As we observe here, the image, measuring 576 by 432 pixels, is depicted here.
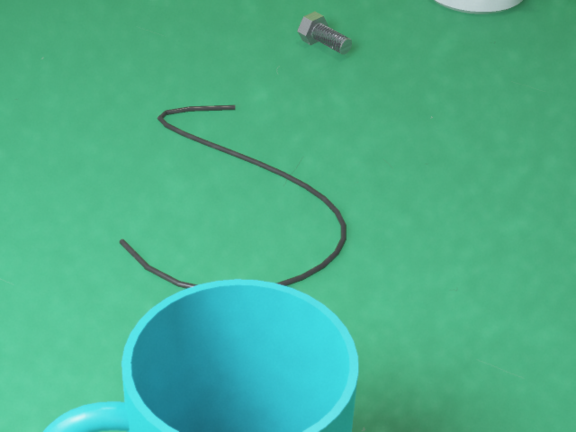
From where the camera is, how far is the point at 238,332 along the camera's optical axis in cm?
43.7

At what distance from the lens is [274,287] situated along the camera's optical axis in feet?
1.381

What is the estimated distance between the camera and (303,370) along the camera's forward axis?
1.439 ft

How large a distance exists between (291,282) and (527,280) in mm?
124

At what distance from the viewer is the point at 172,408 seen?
1.468 feet

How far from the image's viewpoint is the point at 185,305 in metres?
0.419

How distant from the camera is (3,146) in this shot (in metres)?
0.661

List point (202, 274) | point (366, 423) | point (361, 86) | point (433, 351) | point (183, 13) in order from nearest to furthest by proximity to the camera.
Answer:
point (366, 423) < point (433, 351) < point (202, 274) < point (361, 86) < point (183, 13)

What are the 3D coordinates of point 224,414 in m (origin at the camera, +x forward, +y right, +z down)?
(0.467, -0.026, 0.083)

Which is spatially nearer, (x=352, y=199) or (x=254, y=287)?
(x=254, y=287)

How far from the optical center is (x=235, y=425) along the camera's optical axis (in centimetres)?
47.2

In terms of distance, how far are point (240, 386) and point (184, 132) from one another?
0.820 ft

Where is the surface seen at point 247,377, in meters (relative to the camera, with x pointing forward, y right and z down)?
(0.454, -0.017, 0.065)

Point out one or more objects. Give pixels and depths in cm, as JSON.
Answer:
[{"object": "bolt", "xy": [322, 33], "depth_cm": 75.0}]

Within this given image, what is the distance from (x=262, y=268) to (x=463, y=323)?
0.108 meters

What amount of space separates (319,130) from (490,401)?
0.227 meters

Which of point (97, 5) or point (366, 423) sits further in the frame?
point (97, 5)

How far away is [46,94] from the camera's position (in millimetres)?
705
